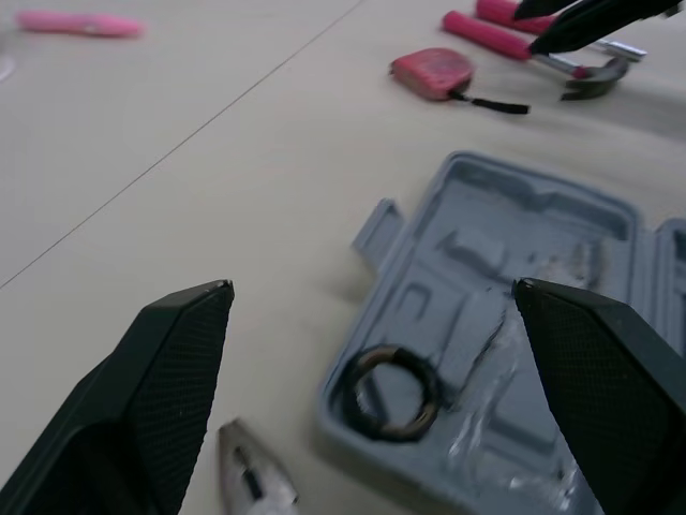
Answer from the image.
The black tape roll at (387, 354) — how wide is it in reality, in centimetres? Around 4.2 centimetres
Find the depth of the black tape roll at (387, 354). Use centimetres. Around 19.1 centimetres
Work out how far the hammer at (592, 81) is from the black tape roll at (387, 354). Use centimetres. Around 30.2 centimetres
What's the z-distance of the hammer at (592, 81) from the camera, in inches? Around 13.3 inches
